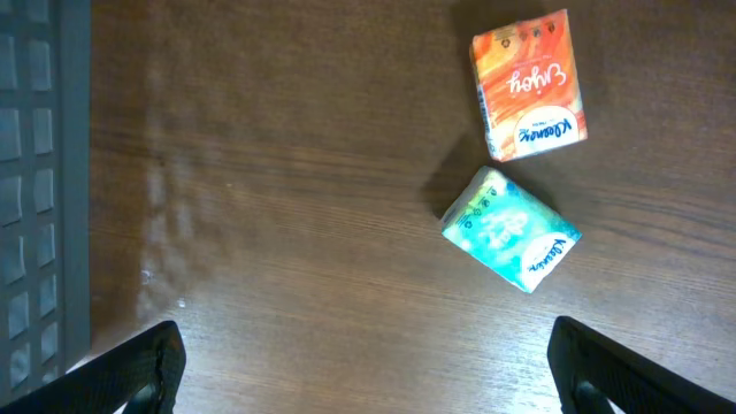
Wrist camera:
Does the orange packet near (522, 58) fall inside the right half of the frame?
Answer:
yes
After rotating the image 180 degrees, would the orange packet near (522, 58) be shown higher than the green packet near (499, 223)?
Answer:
no
